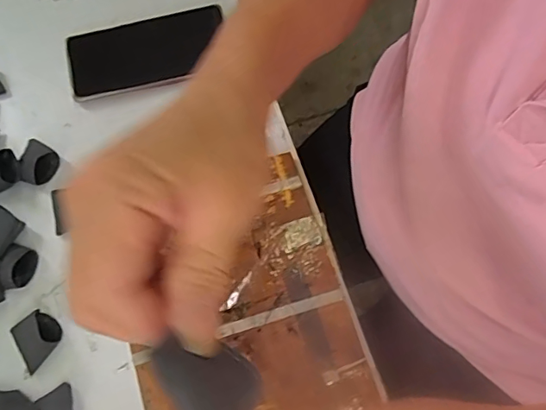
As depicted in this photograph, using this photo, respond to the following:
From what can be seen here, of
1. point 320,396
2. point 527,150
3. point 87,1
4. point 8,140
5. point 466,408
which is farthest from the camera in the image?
point 87,1

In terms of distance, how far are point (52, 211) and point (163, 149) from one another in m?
0.319

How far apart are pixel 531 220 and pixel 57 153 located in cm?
40.0

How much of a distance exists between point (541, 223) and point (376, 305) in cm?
32.5

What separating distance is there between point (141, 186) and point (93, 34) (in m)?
0.400

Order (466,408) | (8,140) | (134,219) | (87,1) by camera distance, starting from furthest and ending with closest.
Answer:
(87,1), (8,140), (466,408), (134,219)

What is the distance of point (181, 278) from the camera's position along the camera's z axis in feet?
0.539

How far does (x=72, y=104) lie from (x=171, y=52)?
0.113m

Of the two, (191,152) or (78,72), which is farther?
(78,72)

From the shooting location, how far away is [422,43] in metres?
0.264

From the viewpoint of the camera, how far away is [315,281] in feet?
1.360

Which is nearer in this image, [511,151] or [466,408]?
[466,408]

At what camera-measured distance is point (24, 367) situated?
0.398 meters

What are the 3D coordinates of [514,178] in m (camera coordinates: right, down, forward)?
(0.125, -0.014, 0.261)

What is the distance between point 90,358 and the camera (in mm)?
402

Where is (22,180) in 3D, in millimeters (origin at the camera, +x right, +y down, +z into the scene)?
(-231, -22, 441)

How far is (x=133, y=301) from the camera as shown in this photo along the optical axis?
15.5 centimetres

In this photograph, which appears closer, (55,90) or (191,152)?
(191,152)

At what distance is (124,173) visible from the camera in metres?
0.154

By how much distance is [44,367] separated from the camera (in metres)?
0.398

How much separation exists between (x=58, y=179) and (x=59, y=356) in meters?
0.159

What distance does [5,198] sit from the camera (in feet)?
1.439

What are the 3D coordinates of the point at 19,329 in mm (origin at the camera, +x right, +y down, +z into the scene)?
(-212, 104, 401)
